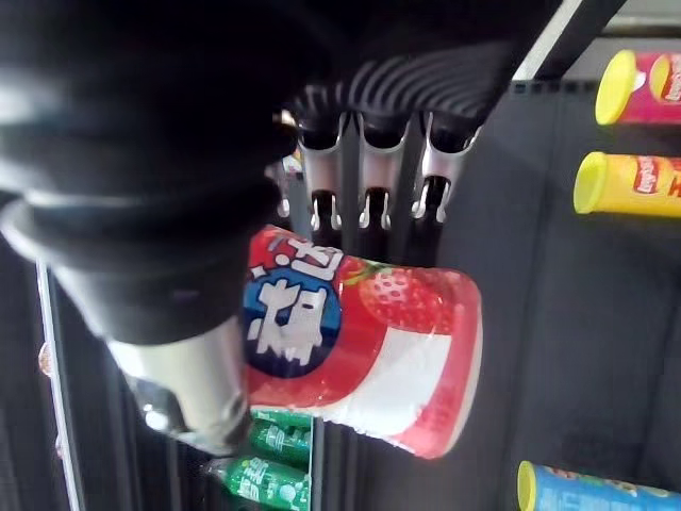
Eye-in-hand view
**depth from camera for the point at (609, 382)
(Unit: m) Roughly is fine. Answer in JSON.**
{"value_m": 0.46}

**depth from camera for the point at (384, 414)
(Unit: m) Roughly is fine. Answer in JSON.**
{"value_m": 0.09}

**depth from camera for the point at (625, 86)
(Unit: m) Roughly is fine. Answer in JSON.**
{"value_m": 0.32}

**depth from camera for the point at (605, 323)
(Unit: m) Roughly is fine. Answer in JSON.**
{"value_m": 0.46}

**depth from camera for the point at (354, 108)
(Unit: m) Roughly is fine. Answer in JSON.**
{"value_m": 0.08}

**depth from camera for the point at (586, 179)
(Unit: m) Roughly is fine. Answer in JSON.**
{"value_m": 0.39}

